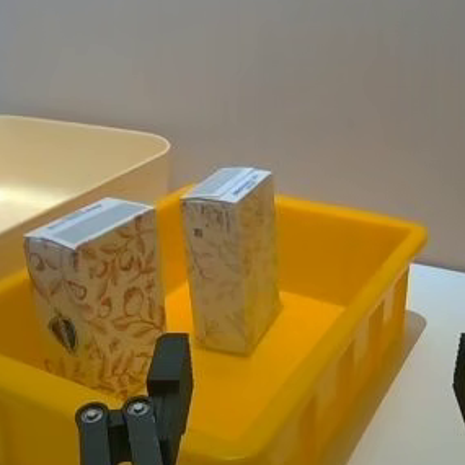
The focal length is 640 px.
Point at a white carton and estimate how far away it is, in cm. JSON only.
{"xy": [227, 211], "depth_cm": 35.1}
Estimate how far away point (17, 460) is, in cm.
28.7
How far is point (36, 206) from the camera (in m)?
0.613
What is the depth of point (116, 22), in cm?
55.5
